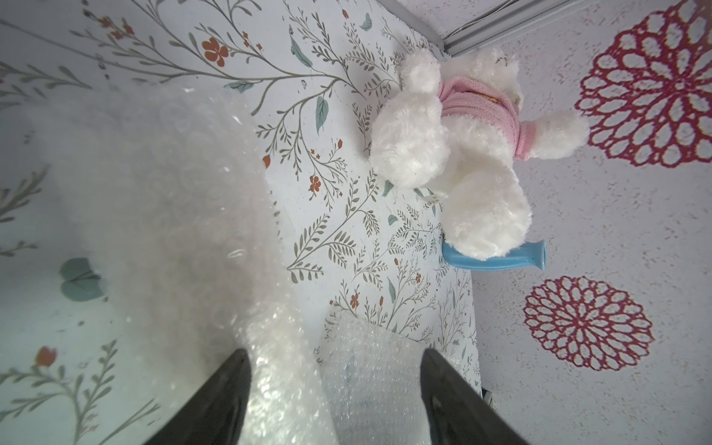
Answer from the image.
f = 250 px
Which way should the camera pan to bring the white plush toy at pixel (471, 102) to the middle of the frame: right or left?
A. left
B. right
B. right
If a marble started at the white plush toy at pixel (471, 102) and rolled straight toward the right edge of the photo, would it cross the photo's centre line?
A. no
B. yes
A. no
